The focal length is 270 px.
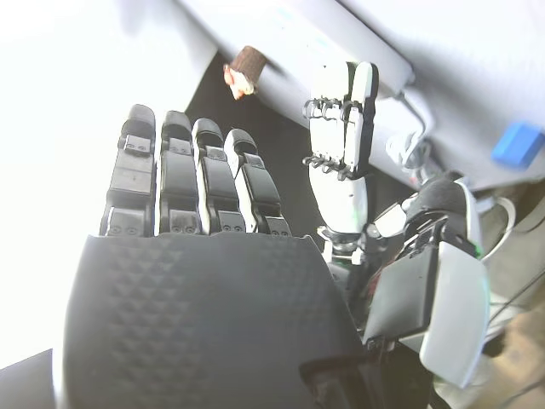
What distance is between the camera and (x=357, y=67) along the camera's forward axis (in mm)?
243

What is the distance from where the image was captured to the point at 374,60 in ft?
0.820

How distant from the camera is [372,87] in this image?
23.5cm

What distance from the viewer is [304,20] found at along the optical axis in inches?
9.34
